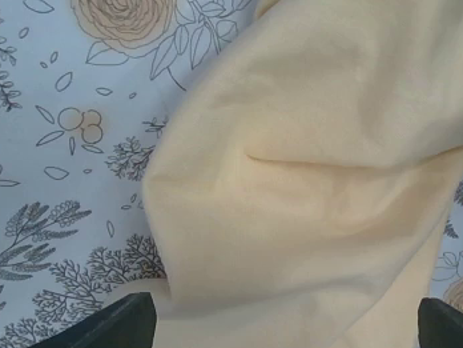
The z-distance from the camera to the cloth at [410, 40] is 18.3 centimetres.
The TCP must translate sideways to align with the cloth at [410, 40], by 4.4 centimetres to the right.
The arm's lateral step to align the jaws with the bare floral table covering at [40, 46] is 9.3 centimetres to the left.
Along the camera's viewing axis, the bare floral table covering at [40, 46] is 19.6 centimetres out.
